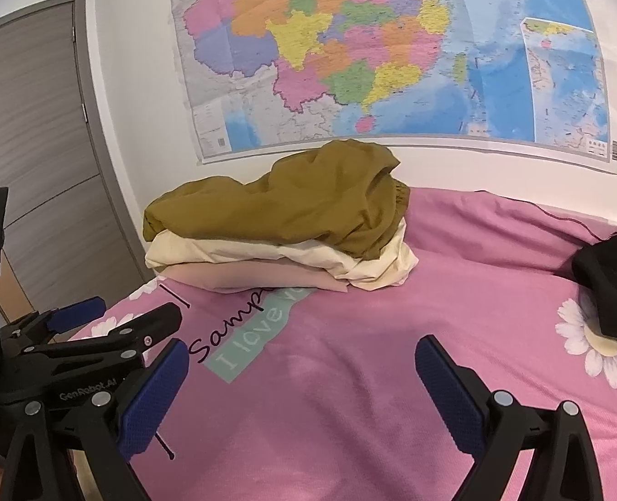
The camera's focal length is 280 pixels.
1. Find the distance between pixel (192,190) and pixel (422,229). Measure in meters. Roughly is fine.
0.40 meters.
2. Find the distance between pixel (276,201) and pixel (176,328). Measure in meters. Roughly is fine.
0.17 meters.
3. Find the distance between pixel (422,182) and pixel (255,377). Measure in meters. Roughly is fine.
0.38 meters.
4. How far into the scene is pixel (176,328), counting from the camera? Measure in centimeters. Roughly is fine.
15 centimeters.
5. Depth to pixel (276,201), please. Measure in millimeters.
287 millimeters.
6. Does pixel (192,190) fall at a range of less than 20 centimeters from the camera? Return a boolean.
False
